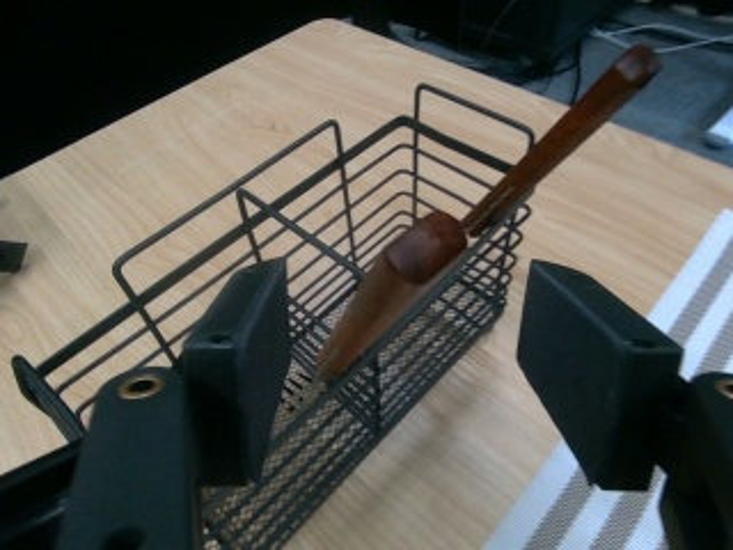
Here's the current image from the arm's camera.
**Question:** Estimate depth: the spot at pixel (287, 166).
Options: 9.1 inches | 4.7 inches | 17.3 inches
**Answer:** 17.3 inches

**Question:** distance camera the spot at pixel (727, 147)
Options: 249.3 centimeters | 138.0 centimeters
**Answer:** 138.0 centimeters

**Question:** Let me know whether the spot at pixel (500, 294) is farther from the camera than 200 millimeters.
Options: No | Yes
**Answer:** Yes

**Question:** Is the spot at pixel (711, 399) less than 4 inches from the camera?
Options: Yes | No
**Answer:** Yes

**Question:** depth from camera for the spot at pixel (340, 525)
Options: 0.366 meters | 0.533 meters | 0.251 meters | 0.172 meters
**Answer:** 0.251 meters

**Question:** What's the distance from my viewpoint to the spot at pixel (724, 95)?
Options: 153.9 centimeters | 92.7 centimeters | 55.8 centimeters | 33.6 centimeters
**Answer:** 153.9 centimeters

